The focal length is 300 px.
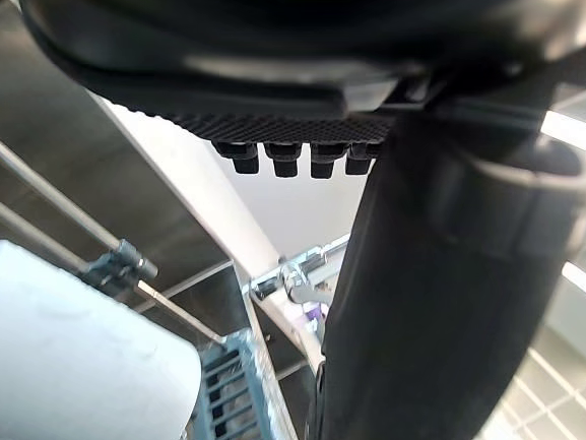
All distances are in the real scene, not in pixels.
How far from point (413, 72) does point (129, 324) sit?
0.171m

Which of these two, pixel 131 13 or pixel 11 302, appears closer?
pixel 131 13

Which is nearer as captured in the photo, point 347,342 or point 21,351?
point 347,342

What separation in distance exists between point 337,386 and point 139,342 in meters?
0.130

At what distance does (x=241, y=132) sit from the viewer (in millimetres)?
74

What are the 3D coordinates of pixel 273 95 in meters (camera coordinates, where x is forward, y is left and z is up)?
(0.045, 0.003, 0.018)

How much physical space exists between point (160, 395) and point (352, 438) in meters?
0.126

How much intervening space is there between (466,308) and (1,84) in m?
0.374

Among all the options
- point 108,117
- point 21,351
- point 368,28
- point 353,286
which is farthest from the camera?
point 108,117

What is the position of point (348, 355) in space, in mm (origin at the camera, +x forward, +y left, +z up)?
(60, -11, -27)

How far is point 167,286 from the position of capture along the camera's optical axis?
470mm

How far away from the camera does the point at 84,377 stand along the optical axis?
128 millimetres

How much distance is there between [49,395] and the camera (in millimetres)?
116

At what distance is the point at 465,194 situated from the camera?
0.044 meters

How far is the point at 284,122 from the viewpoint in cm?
6.3

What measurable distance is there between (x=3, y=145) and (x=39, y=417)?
28.0 cm

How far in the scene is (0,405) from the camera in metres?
0.104

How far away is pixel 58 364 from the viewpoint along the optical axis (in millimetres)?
122

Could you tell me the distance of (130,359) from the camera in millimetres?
147

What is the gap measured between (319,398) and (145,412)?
10.8 centimetres

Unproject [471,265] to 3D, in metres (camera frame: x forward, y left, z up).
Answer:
(0.046, -0.027, -0.007)

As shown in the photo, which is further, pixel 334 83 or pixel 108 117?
pixel 108 117

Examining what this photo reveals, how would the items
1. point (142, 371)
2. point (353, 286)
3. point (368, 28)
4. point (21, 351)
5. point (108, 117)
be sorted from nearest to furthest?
point (368, 28) → point (353, 286) → point (21, 351) → point (142, 371) → point (108, 117)
